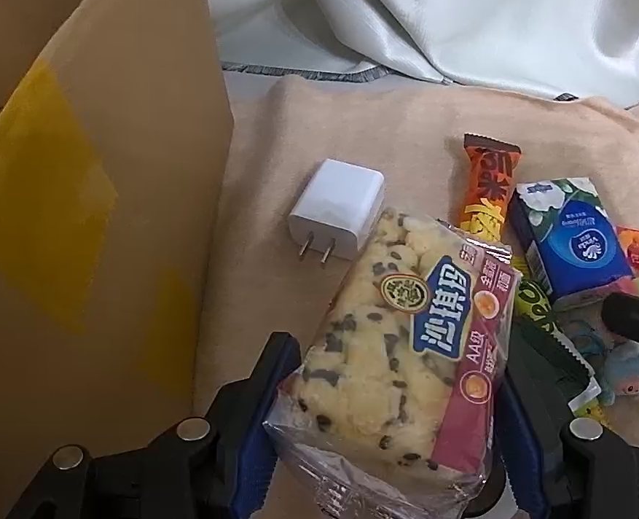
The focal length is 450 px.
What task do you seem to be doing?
Picking up a packaged snack, perhaps to move it.

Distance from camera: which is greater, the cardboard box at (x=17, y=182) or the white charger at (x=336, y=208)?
white charger

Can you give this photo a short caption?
A robot gripper holds up an item above a cloth-covered surface, with assorted small items nearby and a cardboard surface to the left.

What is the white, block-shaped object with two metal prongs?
It is a plug-in power adapter, the kind used as a charger.

